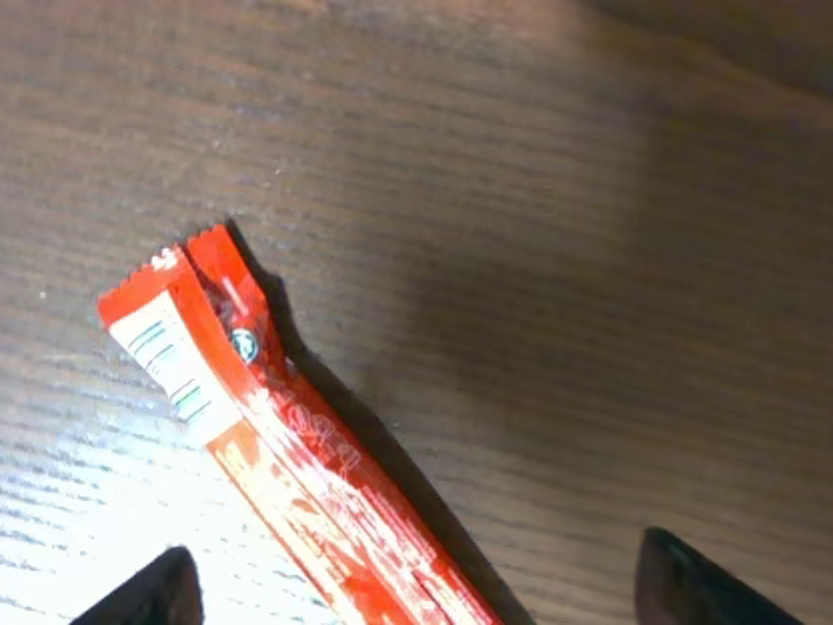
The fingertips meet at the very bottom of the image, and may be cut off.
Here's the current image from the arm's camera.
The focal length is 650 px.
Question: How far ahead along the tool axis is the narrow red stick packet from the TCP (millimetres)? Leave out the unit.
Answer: 58

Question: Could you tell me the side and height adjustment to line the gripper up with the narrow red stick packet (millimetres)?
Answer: 47 left / 22 up

